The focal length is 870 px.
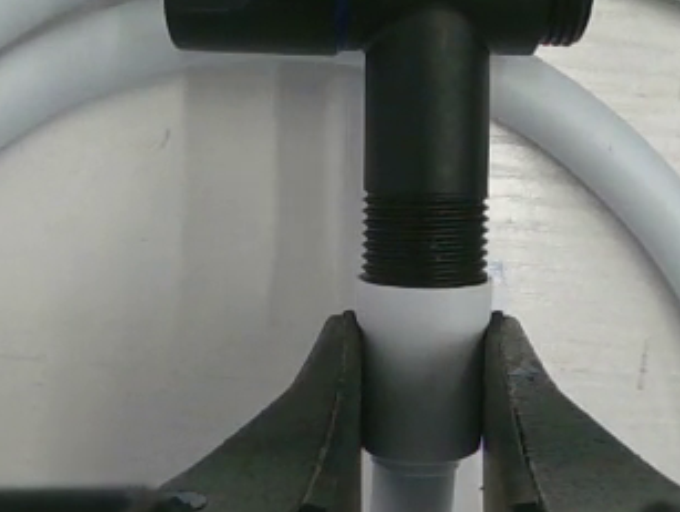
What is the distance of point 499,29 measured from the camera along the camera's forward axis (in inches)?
5.31

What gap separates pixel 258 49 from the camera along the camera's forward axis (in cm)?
14.0

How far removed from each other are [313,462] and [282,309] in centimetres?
9.0

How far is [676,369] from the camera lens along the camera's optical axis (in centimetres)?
17.5

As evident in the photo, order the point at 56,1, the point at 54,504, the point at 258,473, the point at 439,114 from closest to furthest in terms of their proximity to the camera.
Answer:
the point at 54,504, the point at 258,473, the point at 439,114, the point at 56,1

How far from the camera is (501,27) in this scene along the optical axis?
134 mm

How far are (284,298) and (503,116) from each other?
5.6 cm

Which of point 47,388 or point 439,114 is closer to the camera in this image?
point 439,114

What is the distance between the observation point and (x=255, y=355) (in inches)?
6.99

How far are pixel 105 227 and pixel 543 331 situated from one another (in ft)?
0.294

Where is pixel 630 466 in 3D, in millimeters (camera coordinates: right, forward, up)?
(28, 83, -21)

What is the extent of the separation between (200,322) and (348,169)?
42 mm

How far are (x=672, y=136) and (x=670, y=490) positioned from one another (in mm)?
112

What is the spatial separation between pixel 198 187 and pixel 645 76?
92 mm

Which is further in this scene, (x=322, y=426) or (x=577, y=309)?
(x=577, y=309)

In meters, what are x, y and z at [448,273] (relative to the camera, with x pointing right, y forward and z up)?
(0.017, 0.136, -0.003)

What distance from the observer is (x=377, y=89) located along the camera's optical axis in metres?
0.138

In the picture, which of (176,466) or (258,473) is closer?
(258,473)

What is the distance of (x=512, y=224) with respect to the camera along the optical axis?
0.173 metres

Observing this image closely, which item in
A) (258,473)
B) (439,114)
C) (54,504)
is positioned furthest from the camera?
(439,114)

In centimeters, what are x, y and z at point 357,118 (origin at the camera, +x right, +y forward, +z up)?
(0.4, 17.2, 2.7)

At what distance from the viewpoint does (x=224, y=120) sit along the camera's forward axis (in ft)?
0.566

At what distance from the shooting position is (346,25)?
13.5 centimetres
